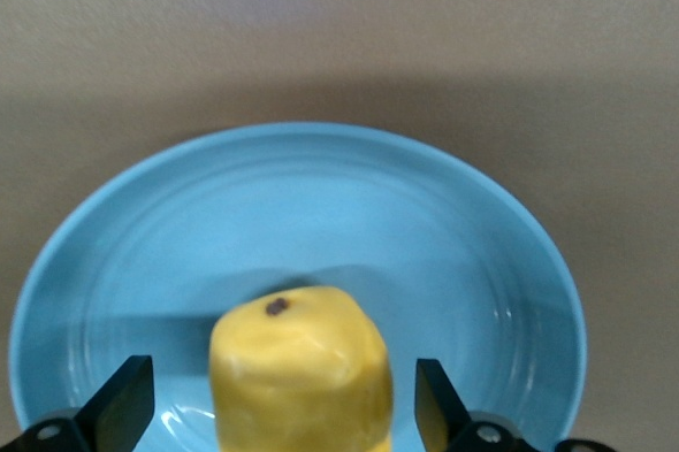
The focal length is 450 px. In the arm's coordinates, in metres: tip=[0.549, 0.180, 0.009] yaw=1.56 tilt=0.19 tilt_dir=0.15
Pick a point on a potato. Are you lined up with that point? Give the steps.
Potato: at (302, 382)
Where the gripper would land: (288, 367)
Offset right in the picture ≈ 0.006 m
Offset up in the picture ≈ 0.013 m (measured in the arm's xy plane; from this camera angle, the point appears below the landing spot)
Picture right, in the arm's axes = (cos(yaw), sin(yaw)) = (cos(1.56), sin(1.56)) = (0.011, 1.000)
Picture up, in the arm's axes = (-sin(yaw), cos(yaw)) = (-1.000, 0.011)
Move = offset right × picture right + offset up × picture up = 0.006 × (0.011, 1.000) + 0.013 × (-1.000, 0.011) = (-0.013, 0.006) m
New position = tip + move = (0.549, 0.180) + (-0.013, 0.006) = (0.536, 0.186) m
Distance to move = √((-0.013)² + 0.006²) = 0.014 m
Lined up (within 0.02 m)? 0.014 < 0.02, so yes
